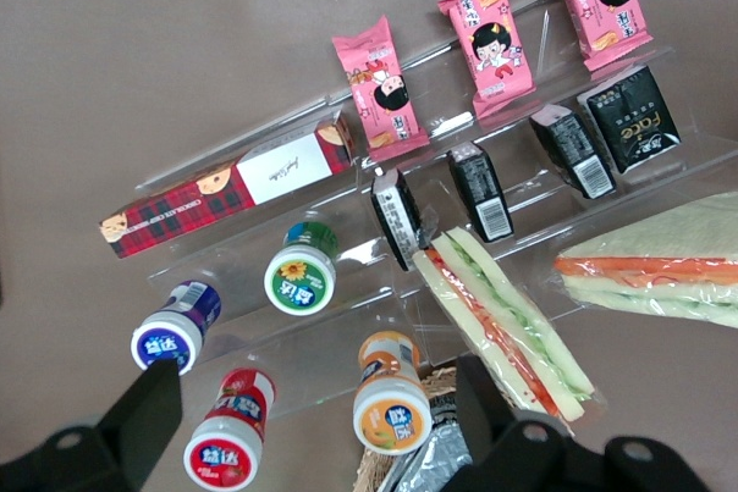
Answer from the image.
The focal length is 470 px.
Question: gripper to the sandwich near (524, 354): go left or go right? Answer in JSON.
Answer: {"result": "right"}

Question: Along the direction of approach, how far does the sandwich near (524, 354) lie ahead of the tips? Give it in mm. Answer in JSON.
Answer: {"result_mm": 151}

